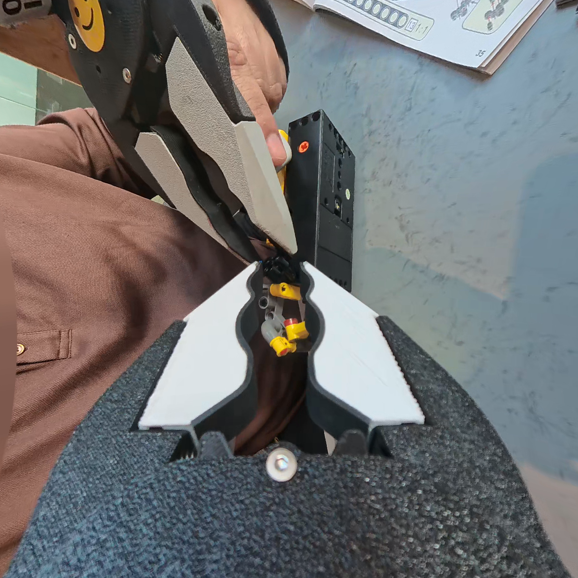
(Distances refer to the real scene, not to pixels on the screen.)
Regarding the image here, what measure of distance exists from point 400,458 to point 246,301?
0.226 ft

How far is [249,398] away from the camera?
2.78 inches

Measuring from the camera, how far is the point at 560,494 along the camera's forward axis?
0.405 feet

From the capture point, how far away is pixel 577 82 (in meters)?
0.123

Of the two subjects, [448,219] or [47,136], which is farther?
[47,136]

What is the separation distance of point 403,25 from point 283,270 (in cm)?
18.1

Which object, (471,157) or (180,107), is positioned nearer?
(180,107)

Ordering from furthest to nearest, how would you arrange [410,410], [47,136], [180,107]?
[47,136], [180,107], [410,410]

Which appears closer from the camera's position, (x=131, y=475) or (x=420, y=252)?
(x=131, y=475)

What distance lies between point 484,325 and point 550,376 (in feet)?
0.109

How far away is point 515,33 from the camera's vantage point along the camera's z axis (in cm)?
13.7

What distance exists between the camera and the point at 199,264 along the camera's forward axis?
0.321 meters

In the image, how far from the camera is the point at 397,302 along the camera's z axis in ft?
0.596

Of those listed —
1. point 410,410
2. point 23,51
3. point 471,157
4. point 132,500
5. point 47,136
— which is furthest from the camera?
point 23,51

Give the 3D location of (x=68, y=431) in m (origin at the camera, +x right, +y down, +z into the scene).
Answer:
(-0.189, 0.122, 0.225)

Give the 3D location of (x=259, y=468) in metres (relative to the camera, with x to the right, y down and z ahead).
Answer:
(-0.006, 0.034, 0.050)

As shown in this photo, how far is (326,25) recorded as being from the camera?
0.758 ft

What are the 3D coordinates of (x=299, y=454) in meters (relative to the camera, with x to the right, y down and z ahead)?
(0.002, 0.033, 0.053)

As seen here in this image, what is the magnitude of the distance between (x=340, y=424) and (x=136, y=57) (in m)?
0.170

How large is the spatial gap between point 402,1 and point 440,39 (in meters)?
0.045

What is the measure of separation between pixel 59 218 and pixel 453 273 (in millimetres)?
355

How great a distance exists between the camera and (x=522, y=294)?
135mm

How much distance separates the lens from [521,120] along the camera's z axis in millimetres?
137
